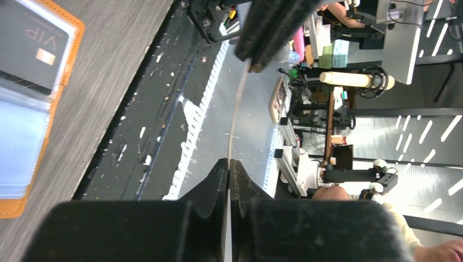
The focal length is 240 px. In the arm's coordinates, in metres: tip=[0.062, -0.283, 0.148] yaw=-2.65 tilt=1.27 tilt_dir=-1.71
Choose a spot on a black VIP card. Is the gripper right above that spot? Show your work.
Black VIP card: pixel (33, 39)
Spot straight below the gripper: (92, 152)
Offset right in the picture ≈ -0.051 m
Offset up in the picture ≈ 0.082 m
Picture right, in the arm's axes = (cos(yaw), sin(yaw)) = (cos(-2.65), sin(-2.65)) = (-0.882, -0.472)
Picture up, in the arm's axes = (-sin(yaw), cos(yaw)) = (0.472, -0.882)
Move = offset right * picture right + offset up * picture up = -0.051 * (-0.882, -0.472) + 0.082 * (0.472, -0.882) = (0.084, -0.048) m
Target = tip + move = (0.062, -0.283) + (0.084, -0.048) = (0.146, -0.331) m
Distance to move = sqrt(0.084^2 + (-0.048)^2) = 0.097 m
Lined up (within 0.02 m)? 0.097 >= 0.02, so no
